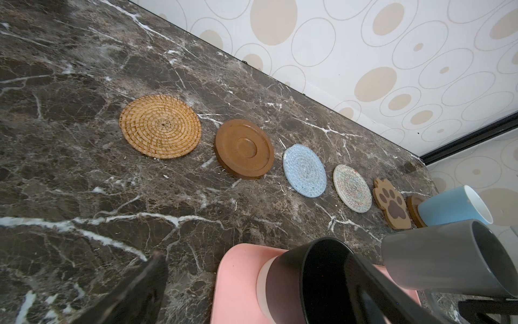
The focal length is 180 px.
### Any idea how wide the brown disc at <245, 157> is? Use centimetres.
Best guess: 10.6 cm.

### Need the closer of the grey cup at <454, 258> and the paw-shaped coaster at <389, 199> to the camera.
It's the grey cup.

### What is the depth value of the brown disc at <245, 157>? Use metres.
I'd estimate 0.309 m.

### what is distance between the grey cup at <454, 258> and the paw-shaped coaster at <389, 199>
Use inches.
Best guess: 9.9 in.

